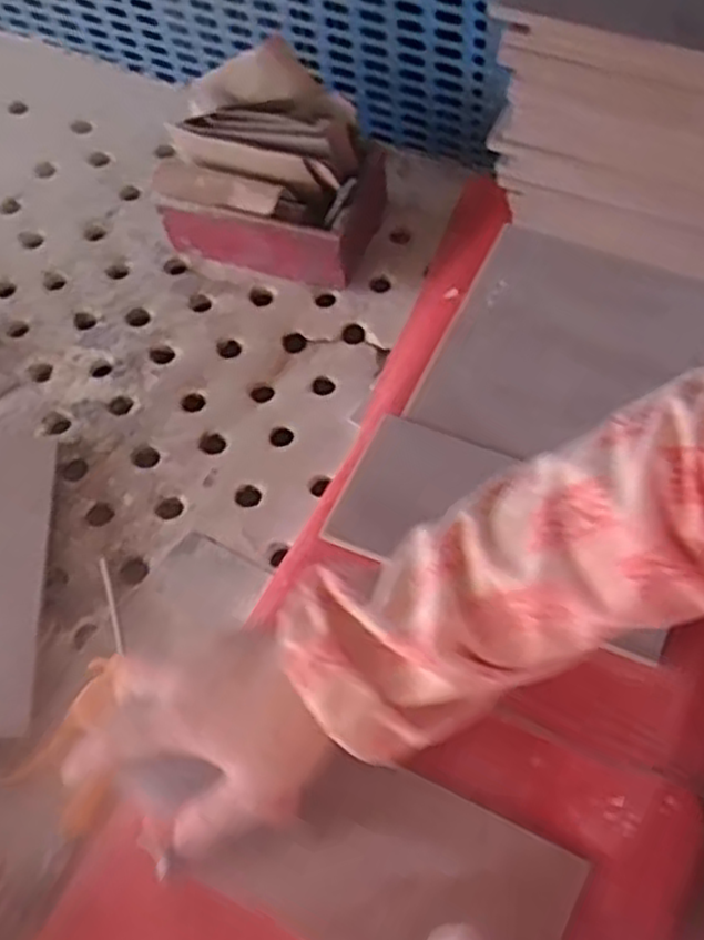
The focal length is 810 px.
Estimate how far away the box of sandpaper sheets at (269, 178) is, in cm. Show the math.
Edge pixels: (271, 36), (271, 278)
Actual span ≈ 23.3 cm
Span in pixels = 278 − 36 = 242 px
Depth = focal length × actual span ÷ span in pixels = 810 × 23.3 ÷ 242 = 78.0 cm
